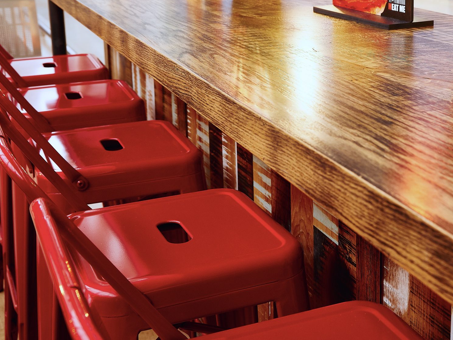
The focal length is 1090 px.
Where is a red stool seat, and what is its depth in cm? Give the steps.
Position in the image: (195, 264)
Opposite edges: (76, 257), (301, 255)
Size in the image = sqrt((301 - 76)^2 + (257 - 255)^2) = 225 px
Actual size ≈ 33.8 cm
Depth = focal length * actual size / size in the image = 1090 * 33.8 / 225 = 163.7 cm
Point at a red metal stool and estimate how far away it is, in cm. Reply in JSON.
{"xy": [66, 100], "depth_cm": 240.0}
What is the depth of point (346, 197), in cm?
140.0
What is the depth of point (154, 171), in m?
1.982
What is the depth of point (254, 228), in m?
1.716
